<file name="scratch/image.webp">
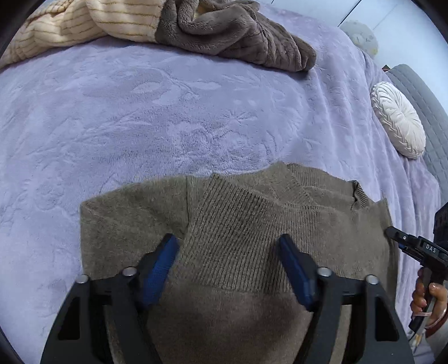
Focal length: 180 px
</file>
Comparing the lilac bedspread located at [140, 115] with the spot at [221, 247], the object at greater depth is the lilac bedspread located at [140, 115].
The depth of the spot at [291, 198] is 153 mm.
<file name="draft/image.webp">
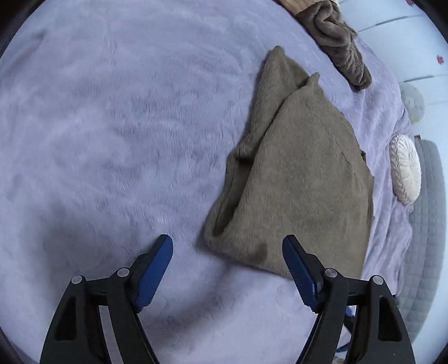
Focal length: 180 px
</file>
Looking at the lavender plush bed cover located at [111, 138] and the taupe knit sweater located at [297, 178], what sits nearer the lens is the lavender plush bed cover.
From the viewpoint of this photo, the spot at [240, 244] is 132 mm away.
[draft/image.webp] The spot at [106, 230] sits 91 mm from the camera.
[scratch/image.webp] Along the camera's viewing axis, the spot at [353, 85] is 338 mm out.
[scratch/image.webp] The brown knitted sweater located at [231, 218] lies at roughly 124 mm from the camera.
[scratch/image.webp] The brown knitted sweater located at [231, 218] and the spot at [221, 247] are 22 mm apart.
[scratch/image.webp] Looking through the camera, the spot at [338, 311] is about 42 mm away.
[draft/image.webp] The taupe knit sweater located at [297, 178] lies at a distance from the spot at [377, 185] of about 477 mm.
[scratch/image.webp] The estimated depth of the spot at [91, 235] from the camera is 86 mm.
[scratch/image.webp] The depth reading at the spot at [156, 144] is 136 mm.
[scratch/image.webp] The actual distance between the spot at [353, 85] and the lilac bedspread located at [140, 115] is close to 527 mm.
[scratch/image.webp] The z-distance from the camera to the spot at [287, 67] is 294 mm.
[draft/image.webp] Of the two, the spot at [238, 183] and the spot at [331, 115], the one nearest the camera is the spot at [238, 183].
